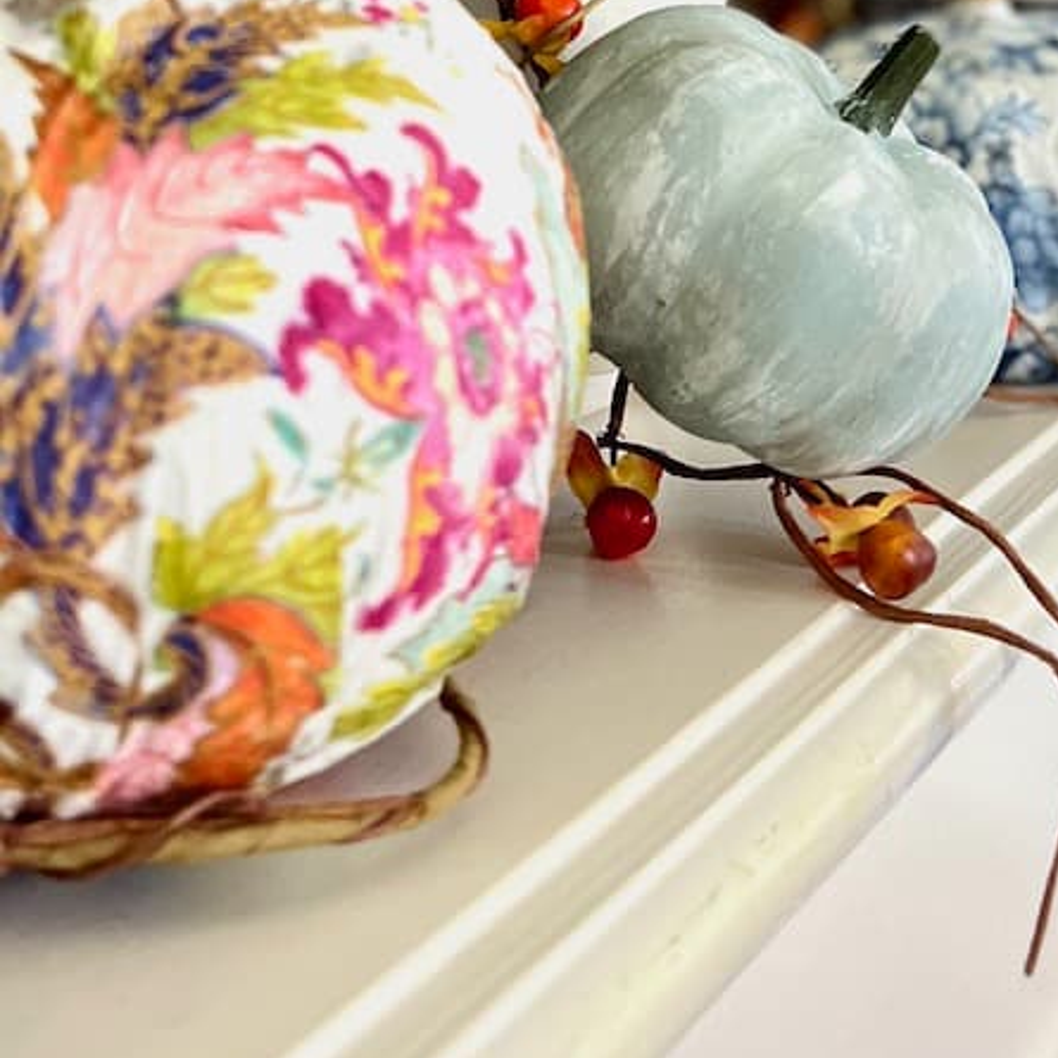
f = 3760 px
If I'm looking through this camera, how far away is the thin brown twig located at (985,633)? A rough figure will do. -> 0.71 m
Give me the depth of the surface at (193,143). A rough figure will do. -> 0.58 m
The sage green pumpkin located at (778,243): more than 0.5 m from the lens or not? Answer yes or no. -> yes
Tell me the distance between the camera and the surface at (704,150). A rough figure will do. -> 0.70 m
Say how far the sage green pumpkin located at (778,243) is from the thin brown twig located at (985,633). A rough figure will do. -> 0.09 m
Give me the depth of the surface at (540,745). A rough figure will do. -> 0.65 m
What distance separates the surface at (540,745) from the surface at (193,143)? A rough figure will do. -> 0.14 m
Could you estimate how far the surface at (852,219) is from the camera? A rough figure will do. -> 0.70 m
